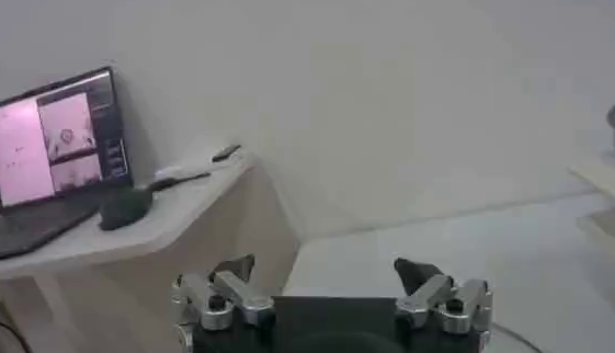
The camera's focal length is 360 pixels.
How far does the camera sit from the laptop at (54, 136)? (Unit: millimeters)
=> approximately 788mm
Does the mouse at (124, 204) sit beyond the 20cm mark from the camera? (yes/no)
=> yes
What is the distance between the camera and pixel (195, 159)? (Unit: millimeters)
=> approximately 756mm
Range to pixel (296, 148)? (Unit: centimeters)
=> approximately 72.9cm
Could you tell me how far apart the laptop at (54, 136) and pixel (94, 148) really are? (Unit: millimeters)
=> approximately 113mm
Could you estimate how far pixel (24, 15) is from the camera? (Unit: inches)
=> approximately 30.4in
